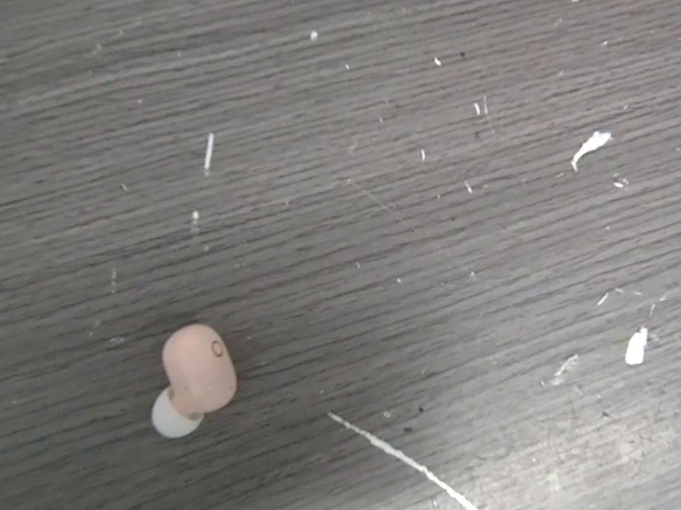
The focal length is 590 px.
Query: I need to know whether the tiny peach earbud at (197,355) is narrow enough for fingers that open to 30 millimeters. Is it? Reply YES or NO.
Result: YES.
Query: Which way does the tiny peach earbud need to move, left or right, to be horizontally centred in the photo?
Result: Right.
